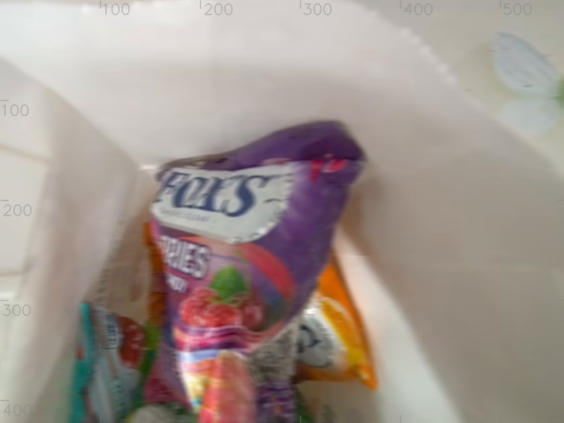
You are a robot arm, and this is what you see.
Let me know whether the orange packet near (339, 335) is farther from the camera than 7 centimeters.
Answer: Yes
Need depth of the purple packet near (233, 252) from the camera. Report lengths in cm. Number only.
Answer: 12.1
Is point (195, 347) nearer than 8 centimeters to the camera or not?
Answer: No
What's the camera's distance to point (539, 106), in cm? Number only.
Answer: 35.7
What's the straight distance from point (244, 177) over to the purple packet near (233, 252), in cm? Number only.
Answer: 2.6
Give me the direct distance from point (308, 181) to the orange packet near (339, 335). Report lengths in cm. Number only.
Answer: 7.7
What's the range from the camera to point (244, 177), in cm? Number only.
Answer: 12.9
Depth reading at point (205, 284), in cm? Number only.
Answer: 12.5
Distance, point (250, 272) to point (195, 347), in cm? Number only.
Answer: 3.3
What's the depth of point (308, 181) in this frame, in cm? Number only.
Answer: 12.1
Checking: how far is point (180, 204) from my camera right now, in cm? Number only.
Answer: 13.5
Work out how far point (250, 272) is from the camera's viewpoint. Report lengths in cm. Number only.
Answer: 12.0
